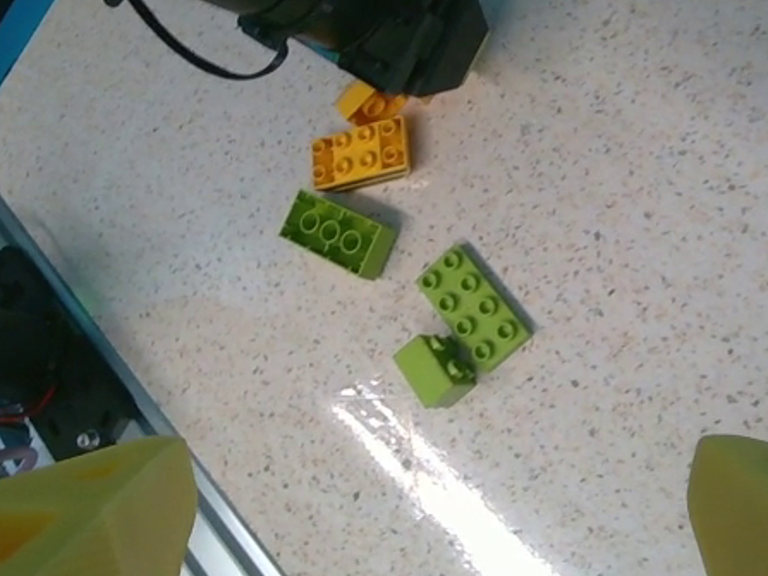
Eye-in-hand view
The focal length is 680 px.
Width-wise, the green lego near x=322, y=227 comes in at three centimetres.
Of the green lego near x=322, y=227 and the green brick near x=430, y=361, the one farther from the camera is the green lego.
